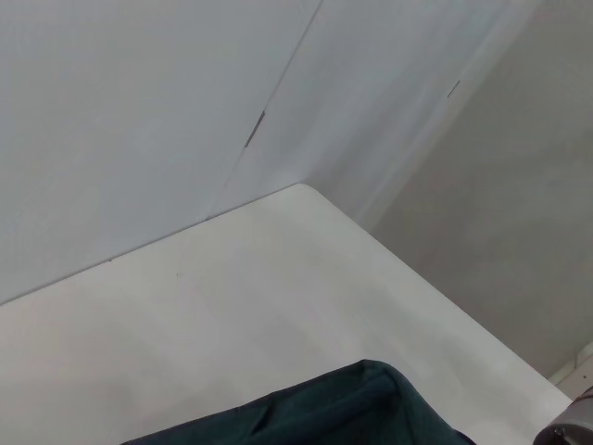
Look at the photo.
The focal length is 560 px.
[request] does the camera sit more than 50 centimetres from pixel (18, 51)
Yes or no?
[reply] no
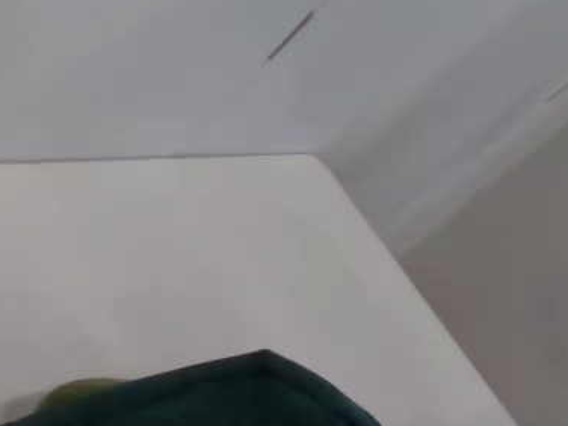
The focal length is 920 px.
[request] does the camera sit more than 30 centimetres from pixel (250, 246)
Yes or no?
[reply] yes
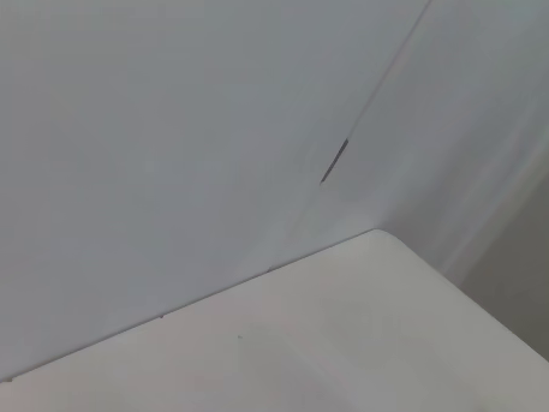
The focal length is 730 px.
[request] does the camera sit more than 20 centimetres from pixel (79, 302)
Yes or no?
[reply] yes
